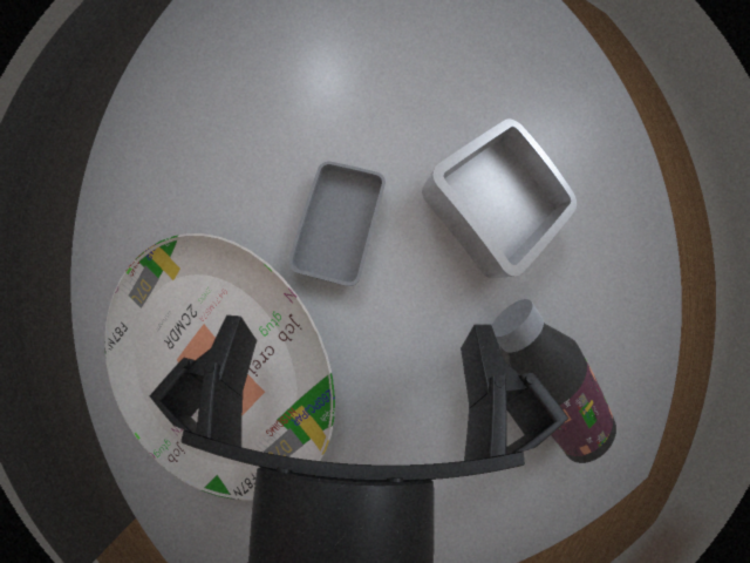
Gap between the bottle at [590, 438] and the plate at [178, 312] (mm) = 91
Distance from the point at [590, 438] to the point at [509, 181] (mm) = 189
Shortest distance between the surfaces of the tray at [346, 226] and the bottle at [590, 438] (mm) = 82
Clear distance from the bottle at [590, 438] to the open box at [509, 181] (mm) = 15
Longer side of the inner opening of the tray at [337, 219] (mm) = 66
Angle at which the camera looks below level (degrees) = 85
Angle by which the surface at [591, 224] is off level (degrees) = 0
